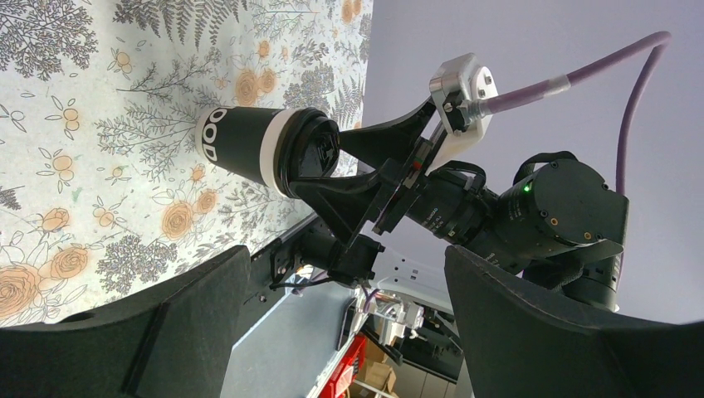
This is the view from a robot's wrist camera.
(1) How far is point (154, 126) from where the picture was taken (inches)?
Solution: 12.9
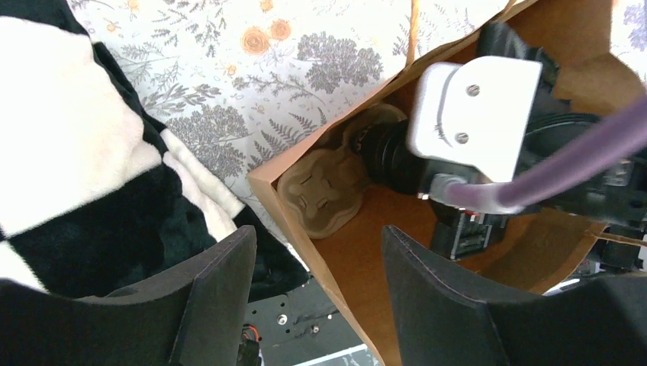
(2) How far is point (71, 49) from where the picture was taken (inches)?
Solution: 11.6
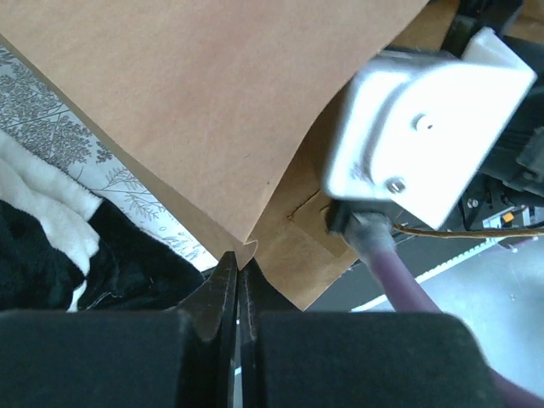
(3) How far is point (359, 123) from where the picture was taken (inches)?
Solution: 3.8
